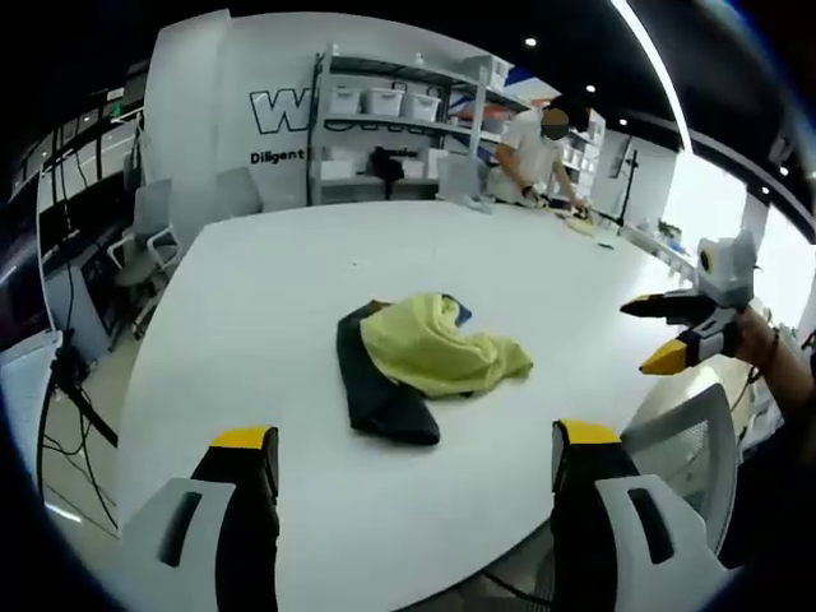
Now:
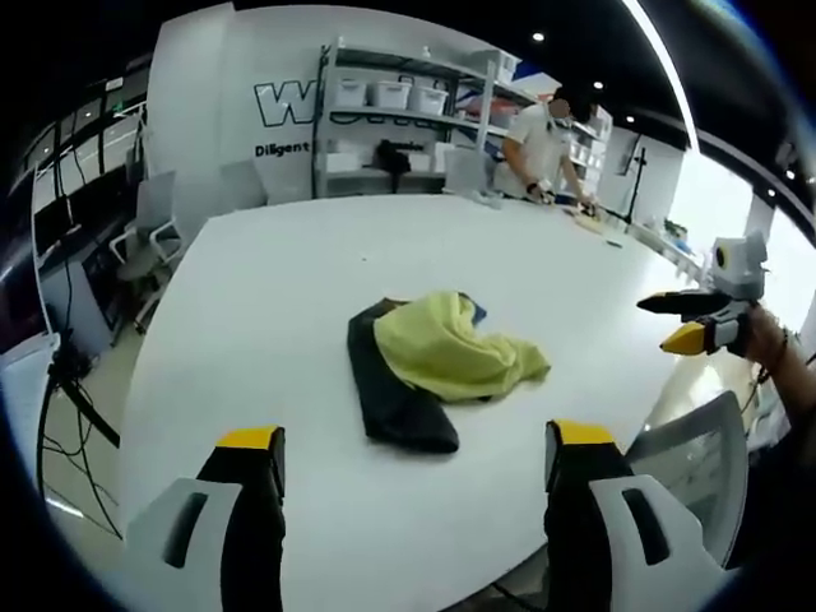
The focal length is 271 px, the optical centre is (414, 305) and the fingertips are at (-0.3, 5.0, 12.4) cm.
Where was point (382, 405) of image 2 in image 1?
[367, 400]
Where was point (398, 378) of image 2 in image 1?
[383, 374]
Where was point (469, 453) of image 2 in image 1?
[452, 446]
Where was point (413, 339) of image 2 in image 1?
[398, 338]
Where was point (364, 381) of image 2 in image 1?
[350, 379]
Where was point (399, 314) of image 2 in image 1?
[385, 314]
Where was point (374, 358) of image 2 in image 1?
[361, 357]
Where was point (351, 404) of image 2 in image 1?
[339, 401]
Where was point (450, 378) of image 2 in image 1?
[433, 374]
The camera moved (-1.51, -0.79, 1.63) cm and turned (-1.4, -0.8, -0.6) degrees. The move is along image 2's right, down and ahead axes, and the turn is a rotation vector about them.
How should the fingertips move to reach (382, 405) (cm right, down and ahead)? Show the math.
In image 1: (367, 400)
Lens distortion: small
Without the rotation = (367, 400) rotated by (1.4, 0.8, 0.6) degrees = (370, 392)
Shift in y = 392 - 405 = -13 px
Pixels from centre = 392 - 305 = 87 px
Depth = (focal length · move down - pixels from centre · move ahead) / shift = (271 · (-0.79) - 87 · 1.63) / (-13) = (-214.09 - 141.81) / (-13) = -355.9 / (-13) = 27.4 cm
Right of the camera ≈ -3.4 cm
Down from the camera ≈ 10.6 cm
Offset = (right, down, depth) - fingertips = (-3.4, 10.6, 27.4) - (-0.3, 5.0, 12.4) = (-3.1, 5.6, 15.0) cm
Between the fingers? no
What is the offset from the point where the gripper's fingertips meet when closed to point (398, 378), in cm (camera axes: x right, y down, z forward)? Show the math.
In image 1: (383, 374)
Lens distortion: small
Without the rotation = (383, 374) rotated by (1.4, 0.8, 0.6) degrees = (386, 367)
Shift in x = 386 - 398 = -12 px
Pixels from centre = 386 - 414 = -28 px
Depth = (focal length · move right - pixels from centre · move ahead) / shift = (271 · (-1.51) - (-28) · 1.63) / (-12) = (-409.21 - (-45.64)) / (-12) = -363.57 / (-12) = 30.3 cm
Right of the camera ≈ -1.8 cm
Down from the camera ≈ 8.3 cm
Offset = (right, down, depth) - fingertips = (-1.8, 8.3, 30.3) - (-0.3, 5.0, 12.4) = (-1.5, 3.3, 17.9) cm
Between the fingers? no
